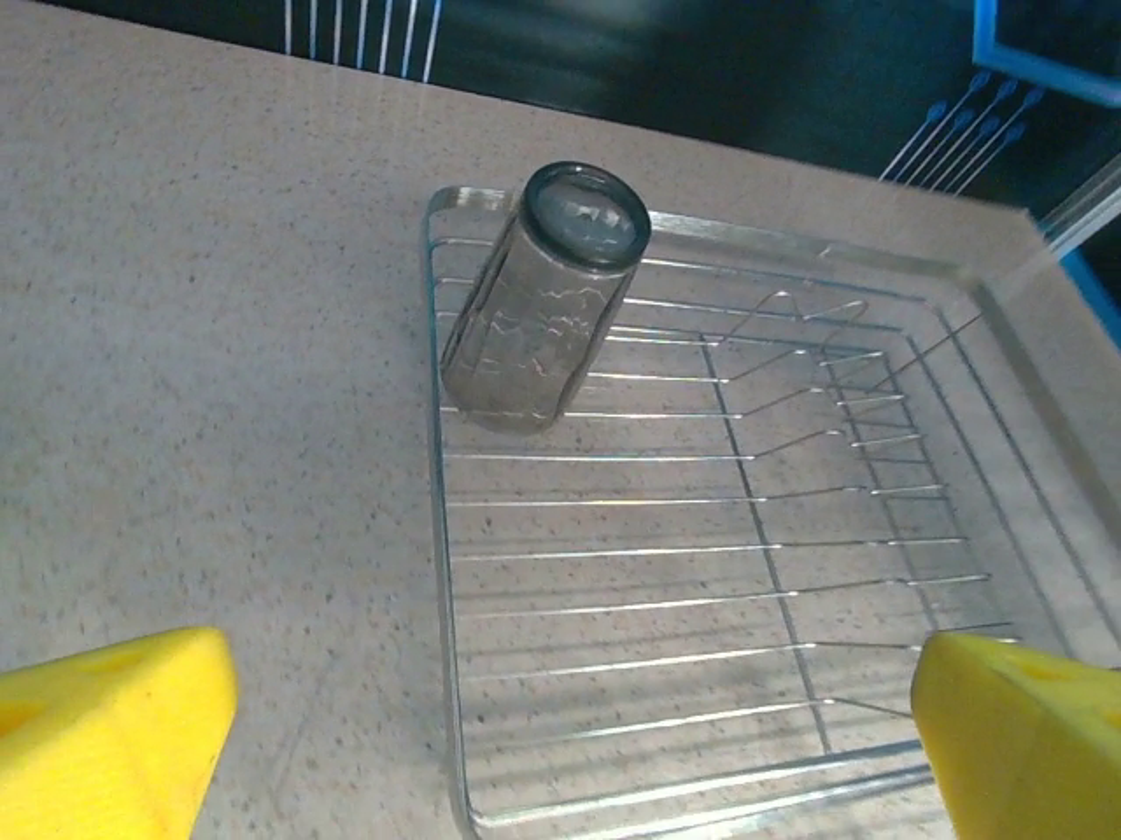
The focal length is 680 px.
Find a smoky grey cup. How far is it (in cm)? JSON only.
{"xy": [542, 296], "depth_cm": 31.0}
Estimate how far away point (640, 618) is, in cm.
38.9
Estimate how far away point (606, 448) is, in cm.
44.3
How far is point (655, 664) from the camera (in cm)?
37.7
